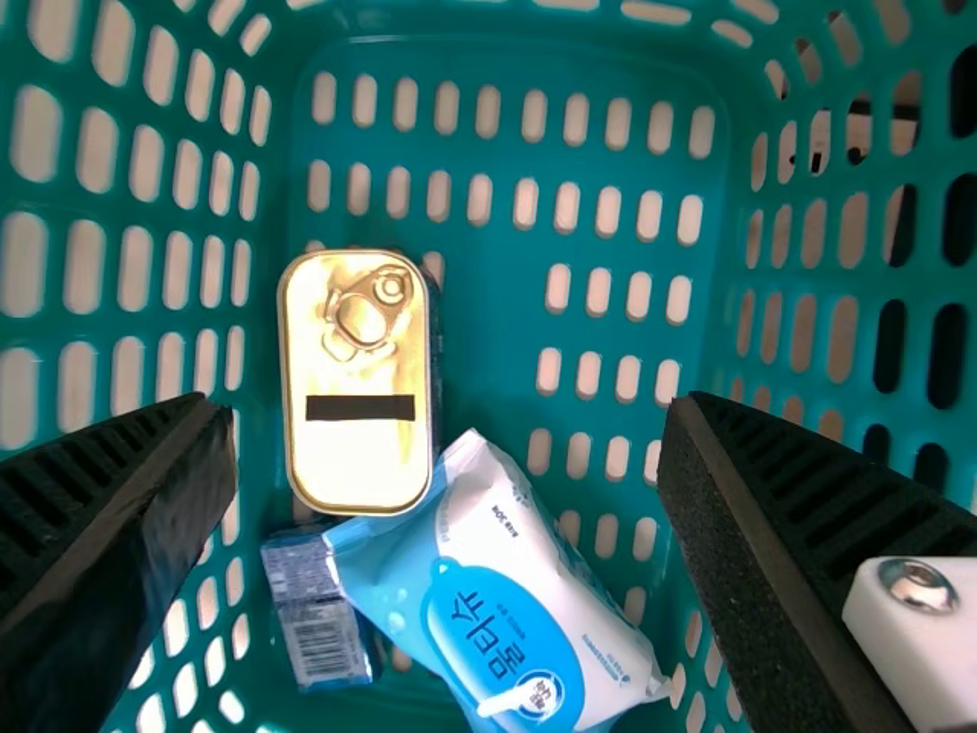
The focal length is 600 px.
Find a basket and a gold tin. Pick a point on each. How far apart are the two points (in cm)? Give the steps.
Basket: pixel (663, 199), depth: about 26.0 cm
Gold tin: pixel (354, 306), depth: about 22.3 cm
Offset across the image: about 13.6 cm
Depth offset = 26.0 - 22.3 = 3.7 cm
Total distance = sqrt(offset across the image^2 + depth offset^2) = sqrt(13.6^2 + 3.7^2) = 14.1 cm
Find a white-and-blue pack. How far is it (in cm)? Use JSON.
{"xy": [473, 581], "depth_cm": 23.1}
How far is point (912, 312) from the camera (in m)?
0.149
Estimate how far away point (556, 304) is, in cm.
26.8
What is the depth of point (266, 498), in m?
0.274
